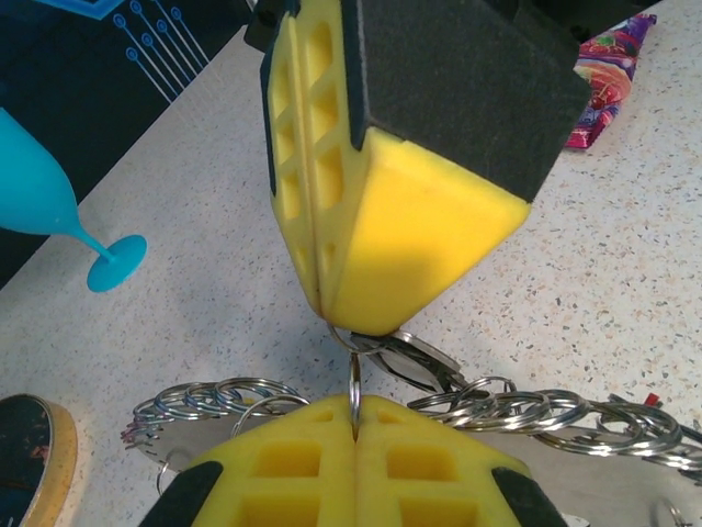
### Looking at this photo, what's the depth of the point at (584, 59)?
32.1 centimeters

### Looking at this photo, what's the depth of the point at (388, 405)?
8.4 centimeters

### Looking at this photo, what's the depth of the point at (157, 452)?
12.6 centimeters

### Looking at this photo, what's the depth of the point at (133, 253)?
45.0 centimeters

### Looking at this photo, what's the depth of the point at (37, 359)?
40.6 centimeters

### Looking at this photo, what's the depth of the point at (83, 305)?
43.0 centimeters

